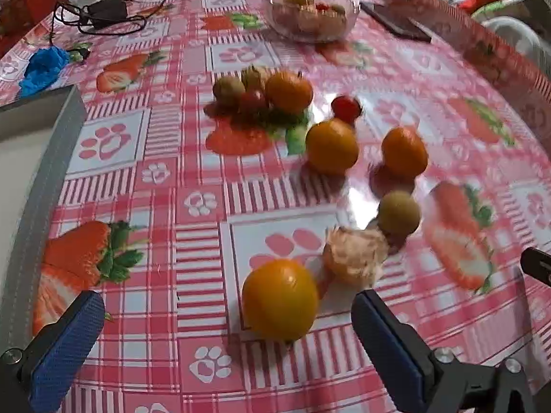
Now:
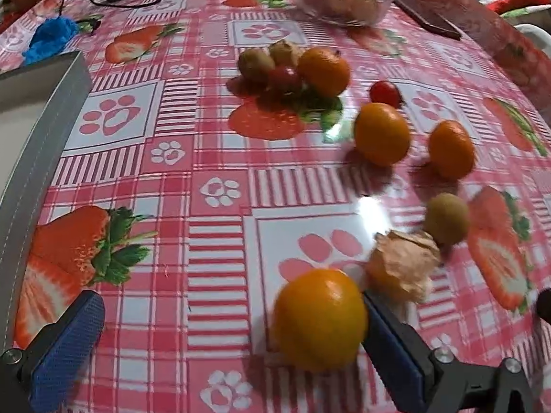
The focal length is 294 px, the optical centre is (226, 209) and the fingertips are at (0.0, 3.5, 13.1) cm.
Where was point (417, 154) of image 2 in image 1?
[374, 159]
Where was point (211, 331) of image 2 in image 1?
[196, 315]
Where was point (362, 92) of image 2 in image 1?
[326, 106]
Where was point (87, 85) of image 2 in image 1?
[82, 114]
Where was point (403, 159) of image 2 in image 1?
[354, 166]
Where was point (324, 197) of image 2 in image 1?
[288, 202]
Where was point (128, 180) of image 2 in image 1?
[124, 197]
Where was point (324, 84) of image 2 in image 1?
[288, 105]
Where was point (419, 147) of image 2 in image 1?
[376, 153]
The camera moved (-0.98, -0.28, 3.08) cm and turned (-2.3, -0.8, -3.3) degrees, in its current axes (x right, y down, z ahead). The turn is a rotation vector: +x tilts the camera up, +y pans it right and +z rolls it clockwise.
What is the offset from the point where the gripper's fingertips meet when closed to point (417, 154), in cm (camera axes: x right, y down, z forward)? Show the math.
Same point in image 1: (374, 159)
Lens distortion: too large to triangulate
Depth ≈ 15.7 cm
Right of the camera ≈ 12.2 cm
Down from the camera ≈ -3.5 cm
From the fingertips = (right, down, depth) - fingertips = (12.2, -3.5, 15.7) - (0.0, 3.5, 13.1) = (12.2, -7.0, 2.6) cm
Would closing now pinch that exact spot? no
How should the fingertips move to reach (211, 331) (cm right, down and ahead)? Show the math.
Same point in image 1: (196, 315)
Lens distortion: small
Corrected for the turn = (196, 315) rotated by (2.3, 0.8, 3.3) degrees = (195, 300)
Disparity in y = 300 - 331 = -31 px
Pixels from centre = 300 - 209 = 91 px
Depth = (focal length * move down - pixels from centre * move ahead) / disparity = (294 * (-0.28) - 91 * 3.08) / (-31) = (-82.32 - 280.28) / (-31) = -362.6 / (-31) = 11.7 cm
Right of the camera ≈ -0.7 cm
Down from the camera ≈ 5.2 cm
From the fingertips = (right, down, depth) - fingertips = (-0.7, 5.2, 11.7) - (0.0, 3.5, 13.1) = (-0.7, 1.7, -1.4) cm
Would closing now pinch that exact spot? maybe
